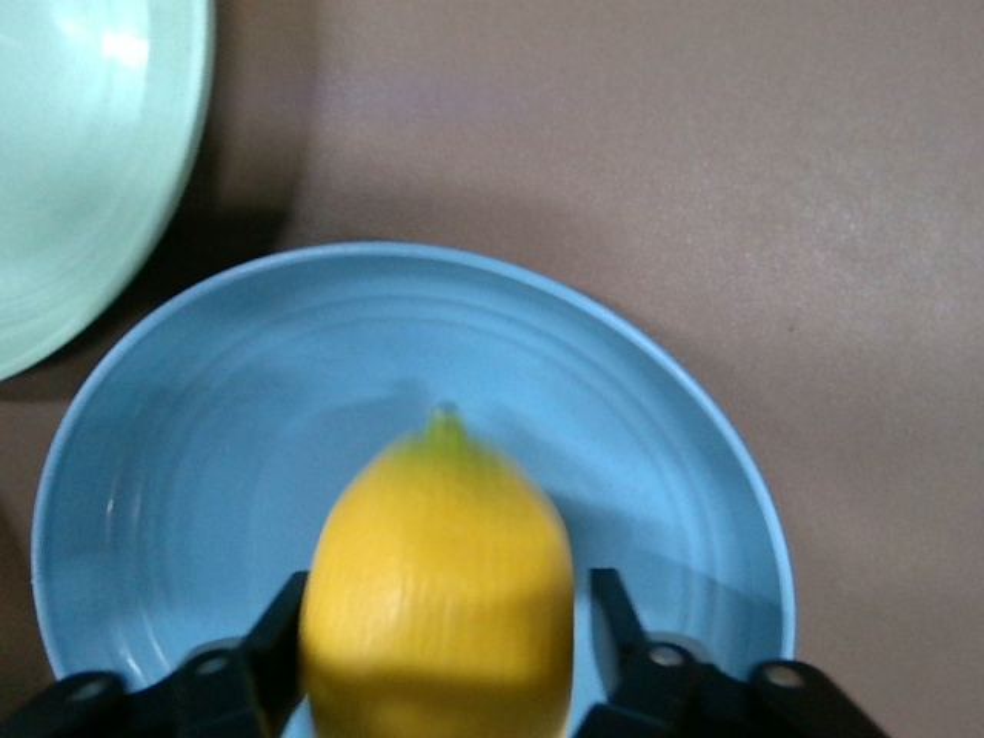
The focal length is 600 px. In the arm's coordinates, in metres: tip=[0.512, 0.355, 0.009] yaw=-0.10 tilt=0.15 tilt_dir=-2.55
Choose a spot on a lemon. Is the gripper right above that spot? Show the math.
Lemon: at (438, 592)
Spot straight below the gripper: (463, 565)
Error right in the picture: about 0.005 m (measured parallel to the ground, though from here the point appears left of the landing spot)
Error up in the picture: about 0.029 m (measured parallel to the ground, though from here the point appears below the landing spot)
Picture right, in the arm's axes = (cos(yaw), sin(yaw)) = (cos(-0.10), sin(-0.10)) = (0.995, -0.100)
Picture up, in the arm's axes = (-sin(yaw), cos(yaw)) = (0.100, 0.995)
Move = error right * picture right + error up * picture up = 0.005 * (0.995, -0.100) + 0.029 * (0.100, 0.995) = (0.008, 0.028) m
Target = tip + move = (0.512, 0.355) + (0.008, 0.028) = (0.520, 0.383) m
Length of the move = sqrt(0.008^2 + 0.028^2) = 0.029 m
Lined up (within 0.02 m)? 0.029 >= 0.02, so no
